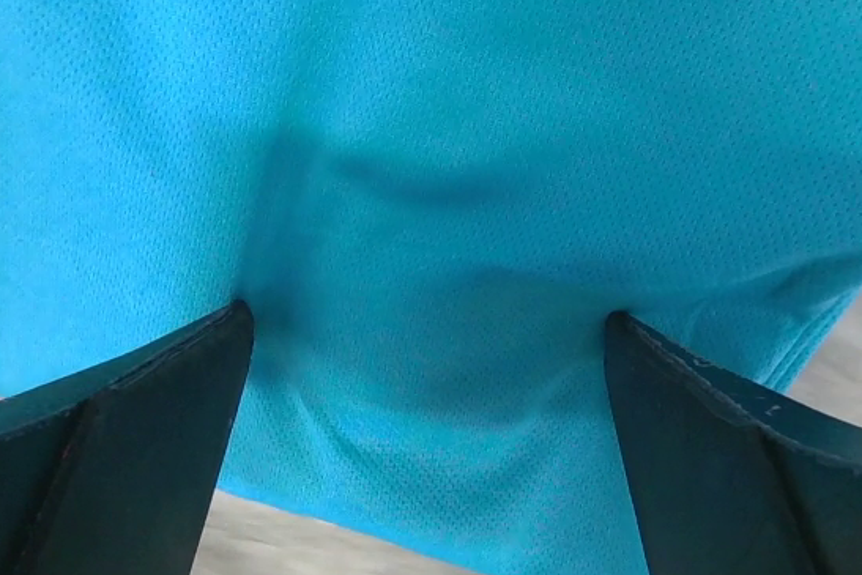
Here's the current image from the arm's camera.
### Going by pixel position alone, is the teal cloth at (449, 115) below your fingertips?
no

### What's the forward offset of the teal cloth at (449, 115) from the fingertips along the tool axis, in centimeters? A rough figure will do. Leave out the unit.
2

